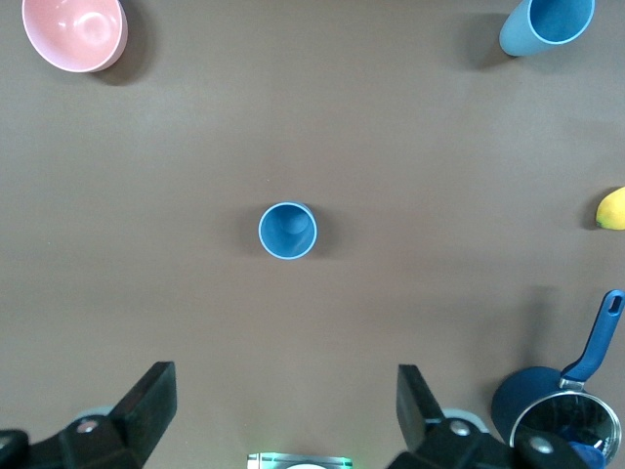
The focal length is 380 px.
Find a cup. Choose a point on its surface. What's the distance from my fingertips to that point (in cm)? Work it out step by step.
Where the fingertips would meet: pixel (290, 373), depth ~ 16.4 cm
Cup: pixel (550, 24), depth ~ 51.2 cm
Ahead = object depth - fingertip depth = 51.2 - 16.4 = 34.8 cm
Right of the fingertips ~ 33.3 cm
Down from the fingertips ~ -34.9 cm
Distance = sqrt(ahead**2 + right**2 + down**2) = sqrt(34.8**2 + 33.3**2 + (-34.9)**2) = 59.5 cm
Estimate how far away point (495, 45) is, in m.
0.55
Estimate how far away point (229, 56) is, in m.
0.56
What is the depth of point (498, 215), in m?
0.60
